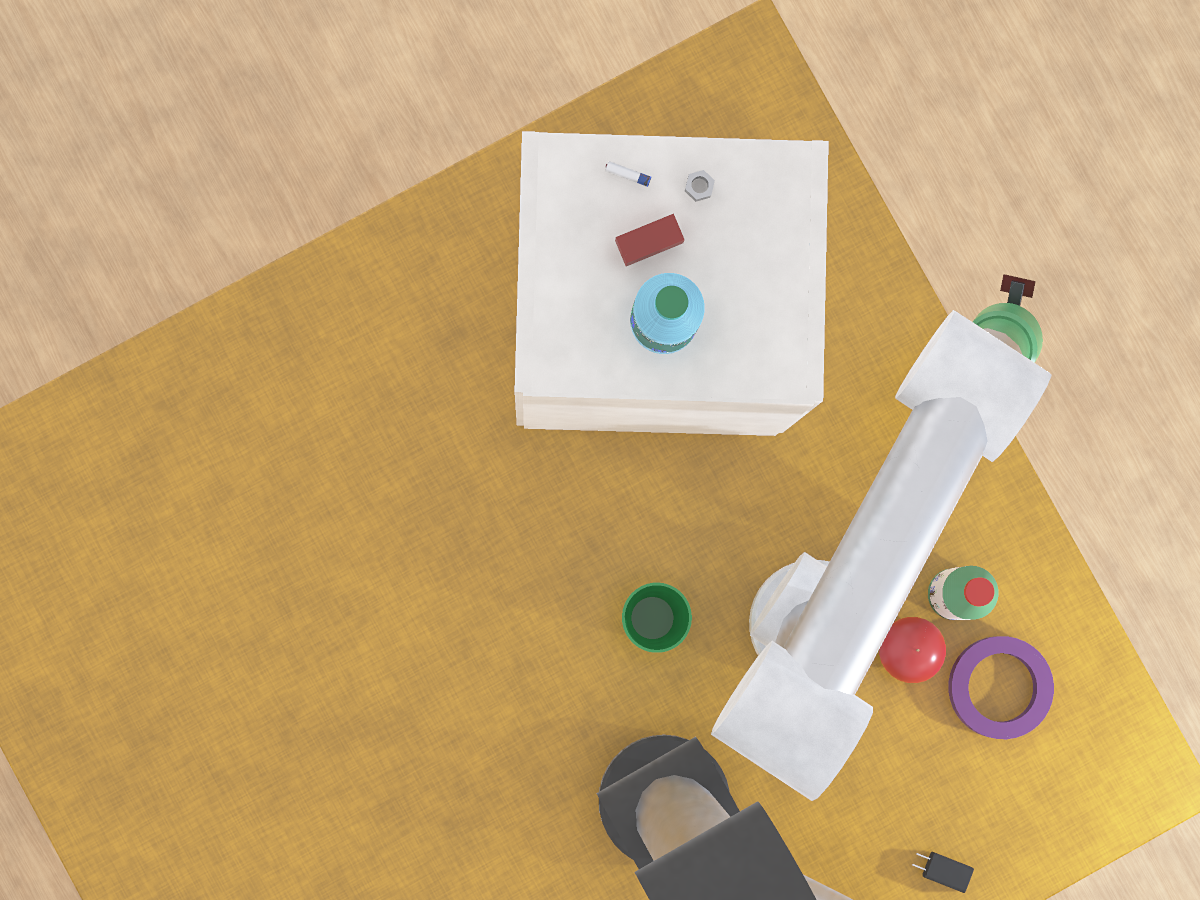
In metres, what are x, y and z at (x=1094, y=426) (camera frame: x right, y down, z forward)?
(0.695, -0.033, 3.660)

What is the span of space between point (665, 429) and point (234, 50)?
1137 mm

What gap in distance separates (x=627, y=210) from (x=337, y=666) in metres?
0.672

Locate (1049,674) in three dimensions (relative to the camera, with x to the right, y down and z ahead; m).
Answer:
(0.495, 0.247, 2.866)

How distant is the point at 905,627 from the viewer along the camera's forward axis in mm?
2832

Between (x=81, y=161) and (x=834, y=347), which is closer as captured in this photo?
(x=834, y=347)

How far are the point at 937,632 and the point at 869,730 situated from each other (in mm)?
138

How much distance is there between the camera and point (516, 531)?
9.467ft

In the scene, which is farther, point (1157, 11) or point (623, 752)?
point (1157, 11)

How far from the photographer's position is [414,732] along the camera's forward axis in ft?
9.407

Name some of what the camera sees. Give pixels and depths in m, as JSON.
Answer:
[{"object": "charger", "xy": [947, 871], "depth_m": 2.848}, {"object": "nut", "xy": [699, 176], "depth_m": 2.498}]

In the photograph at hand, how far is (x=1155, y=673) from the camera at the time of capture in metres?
3.638

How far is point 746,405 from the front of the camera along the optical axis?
2530 mm

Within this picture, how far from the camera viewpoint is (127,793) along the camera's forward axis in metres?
2.854

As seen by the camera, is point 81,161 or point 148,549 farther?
point 81,161

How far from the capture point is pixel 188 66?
366.1cm

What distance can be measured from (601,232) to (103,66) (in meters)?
1.389

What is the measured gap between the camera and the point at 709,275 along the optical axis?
250.4cm
